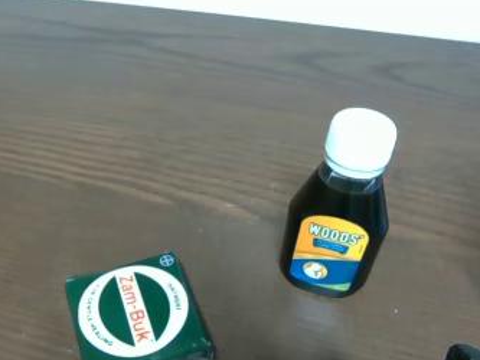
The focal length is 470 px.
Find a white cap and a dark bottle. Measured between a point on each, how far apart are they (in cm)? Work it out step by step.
White cap: pixel (363, 130), depth ≈ 21.5 cm
Dark bottle: pixel (338, 209), depth ≈ 23.6 cm
Offset across the image ≈ 3.7 cm
Depth offset = 23.6 − 21.5 = 2.1 cm
Straight-line distance = √(offset across the image² + depth offset²) = √(3.7² + 2.1²) = 4.3 cm
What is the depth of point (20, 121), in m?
0.41
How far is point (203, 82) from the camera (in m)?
0.47
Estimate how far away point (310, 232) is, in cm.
25.1
